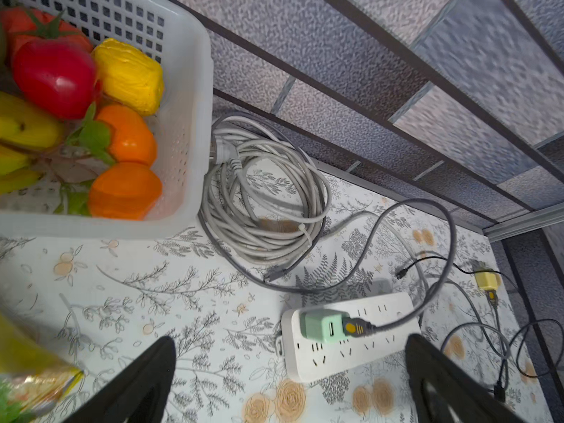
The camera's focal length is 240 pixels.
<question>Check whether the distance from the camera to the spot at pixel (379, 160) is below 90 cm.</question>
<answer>yes</answer>
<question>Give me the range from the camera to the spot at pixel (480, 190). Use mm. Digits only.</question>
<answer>562</answer>
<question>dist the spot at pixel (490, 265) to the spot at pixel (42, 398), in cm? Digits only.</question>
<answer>84.8</answer>
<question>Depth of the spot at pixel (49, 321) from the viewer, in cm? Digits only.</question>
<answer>20.9</answer>
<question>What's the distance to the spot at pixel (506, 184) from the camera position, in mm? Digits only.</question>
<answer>539</answer>
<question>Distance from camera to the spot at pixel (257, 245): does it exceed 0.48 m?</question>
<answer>no</answer>
